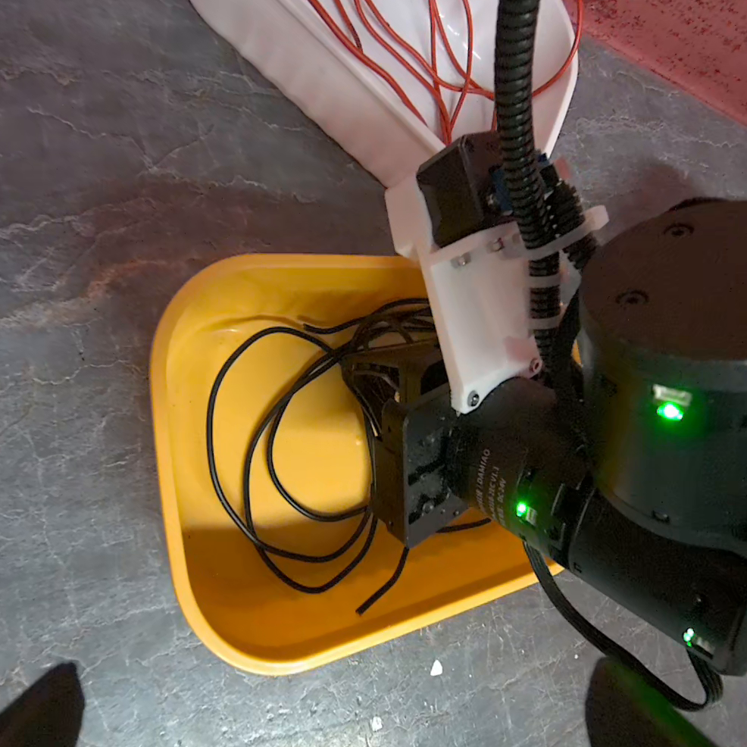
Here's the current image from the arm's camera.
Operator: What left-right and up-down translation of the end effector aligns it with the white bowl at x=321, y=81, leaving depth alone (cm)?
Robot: Left: 0.2 cm, up: 10.7 cm
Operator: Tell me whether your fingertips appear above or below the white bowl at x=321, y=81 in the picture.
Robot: Below
